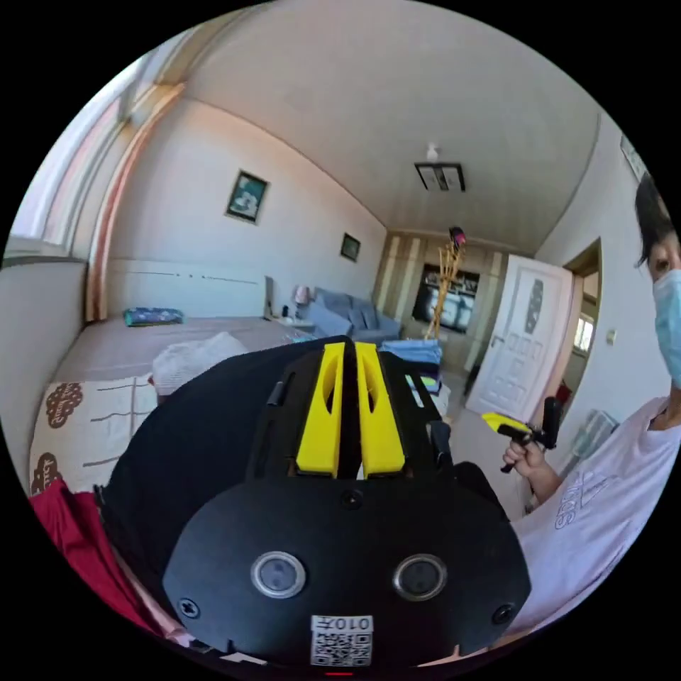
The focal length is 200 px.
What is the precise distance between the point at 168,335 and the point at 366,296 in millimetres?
4327

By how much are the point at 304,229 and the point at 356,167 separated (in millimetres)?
1370

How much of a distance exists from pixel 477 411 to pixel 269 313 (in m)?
3.501

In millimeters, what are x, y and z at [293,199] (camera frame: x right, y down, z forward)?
(-769, -2293, 2542)

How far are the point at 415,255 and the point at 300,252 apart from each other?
2.956 m

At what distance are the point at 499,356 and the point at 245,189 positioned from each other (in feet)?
13.643

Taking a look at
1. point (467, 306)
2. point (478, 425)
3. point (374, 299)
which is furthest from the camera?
point (374, 299)

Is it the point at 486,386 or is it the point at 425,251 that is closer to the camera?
the point at 486,386

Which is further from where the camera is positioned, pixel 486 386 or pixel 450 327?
pixel 450 327

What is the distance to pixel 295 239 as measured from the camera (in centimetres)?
286.4

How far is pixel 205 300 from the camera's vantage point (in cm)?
209.8

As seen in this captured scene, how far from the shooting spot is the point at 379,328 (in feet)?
15.196

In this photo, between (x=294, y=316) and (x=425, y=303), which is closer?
(x=294, y=316)

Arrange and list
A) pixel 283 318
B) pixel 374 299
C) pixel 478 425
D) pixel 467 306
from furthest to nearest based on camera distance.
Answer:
pixel 374 299, pixel 467 306, pixel 283 318, pixel 478 425

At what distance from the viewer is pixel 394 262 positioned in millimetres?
4745

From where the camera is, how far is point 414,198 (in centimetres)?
290.3

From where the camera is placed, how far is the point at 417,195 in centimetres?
277.9

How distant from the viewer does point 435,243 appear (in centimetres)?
413.8

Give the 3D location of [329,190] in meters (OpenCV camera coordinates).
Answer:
(-0.241, -2.842, 2.950)

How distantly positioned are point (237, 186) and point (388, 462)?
10.166 ft

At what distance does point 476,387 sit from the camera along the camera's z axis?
2.540 metres

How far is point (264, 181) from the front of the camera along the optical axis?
2.076m

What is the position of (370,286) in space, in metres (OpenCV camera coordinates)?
(0.715, -1.566, 4.935)
